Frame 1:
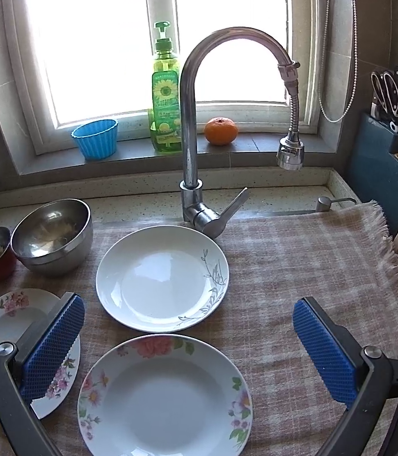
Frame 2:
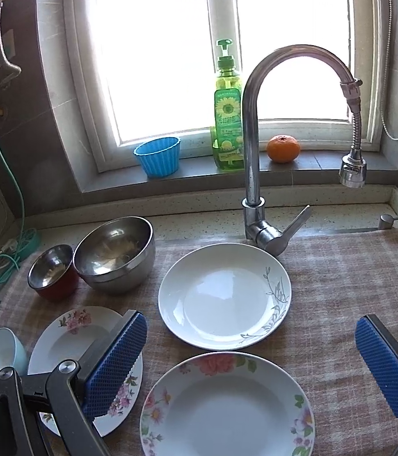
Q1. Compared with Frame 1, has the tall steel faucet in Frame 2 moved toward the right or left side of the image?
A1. right

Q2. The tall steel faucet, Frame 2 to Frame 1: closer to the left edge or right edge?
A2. left edge

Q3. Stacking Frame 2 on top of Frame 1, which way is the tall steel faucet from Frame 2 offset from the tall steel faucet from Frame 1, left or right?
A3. right

